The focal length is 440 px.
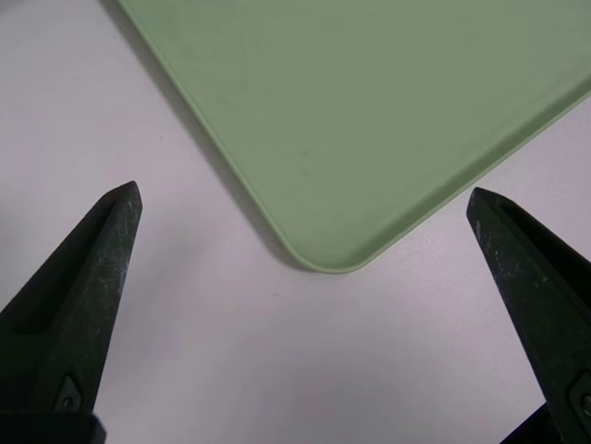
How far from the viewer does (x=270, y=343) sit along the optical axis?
24.7 centimetres

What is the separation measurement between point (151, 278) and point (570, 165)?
0.274 metres

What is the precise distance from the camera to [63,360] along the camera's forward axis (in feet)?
0.241

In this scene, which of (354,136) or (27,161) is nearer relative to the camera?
(27,161)

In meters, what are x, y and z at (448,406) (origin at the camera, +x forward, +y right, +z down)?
(0.268, 0.091, 0.109)

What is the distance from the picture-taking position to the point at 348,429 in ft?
0.832

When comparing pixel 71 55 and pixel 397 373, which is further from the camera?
pixel 397 373

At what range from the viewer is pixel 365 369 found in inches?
10.16

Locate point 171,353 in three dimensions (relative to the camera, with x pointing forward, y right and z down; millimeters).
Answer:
(235, -67, 71)

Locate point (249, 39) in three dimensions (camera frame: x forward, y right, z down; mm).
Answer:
(253, -27, -106)

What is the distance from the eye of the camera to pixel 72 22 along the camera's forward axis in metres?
0.234

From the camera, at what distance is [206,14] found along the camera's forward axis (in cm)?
24.8

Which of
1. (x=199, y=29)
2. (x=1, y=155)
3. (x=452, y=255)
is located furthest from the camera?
(x=452, y=255)

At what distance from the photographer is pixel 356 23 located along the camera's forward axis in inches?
10.58

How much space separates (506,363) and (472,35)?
20.7cm

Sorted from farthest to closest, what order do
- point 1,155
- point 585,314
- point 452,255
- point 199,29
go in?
1. point 452,255
2. point 199,29
3. point 1,155
4. point 585,314

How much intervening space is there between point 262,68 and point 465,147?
13.4 centimetres

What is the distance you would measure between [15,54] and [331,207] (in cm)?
19.3

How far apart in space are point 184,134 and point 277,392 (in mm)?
153

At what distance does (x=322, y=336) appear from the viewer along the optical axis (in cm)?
25.4

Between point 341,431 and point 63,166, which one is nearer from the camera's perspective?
point 63,166

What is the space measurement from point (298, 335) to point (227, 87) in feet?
0.479

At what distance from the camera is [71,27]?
0.234 metres
